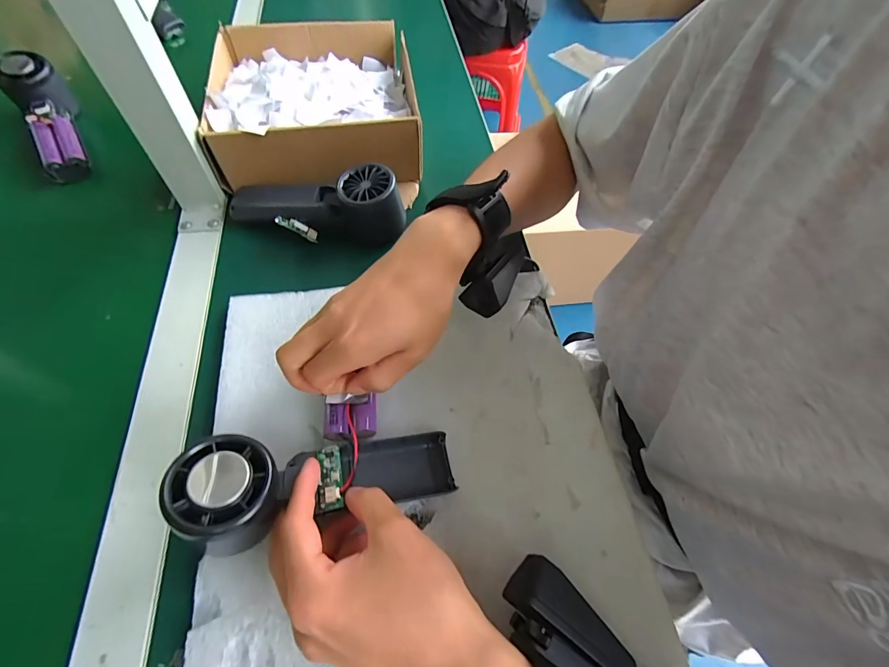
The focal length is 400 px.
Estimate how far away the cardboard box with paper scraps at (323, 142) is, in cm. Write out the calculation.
Edge pixels: (198, 122), (422, 122)
Physical size ≈ 24.8 cm
Apparent size = 422 - 198 = 224 px
Distance from the camera = focal length * physical size / apparent size = 400 * 24.8 / 224 = 44.3 cm
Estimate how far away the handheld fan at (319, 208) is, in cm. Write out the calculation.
Edge pixels: (231, 218), (398, 187)
Physical size ≈ 16.0 cm
Apparent size = sqrt((398 - 231)^2 + (218 - 187)^2) = 170 px
Distance from the camera = focal length * physical size / apparent size = 400 * 16.0 / 170 = 37.6 cm
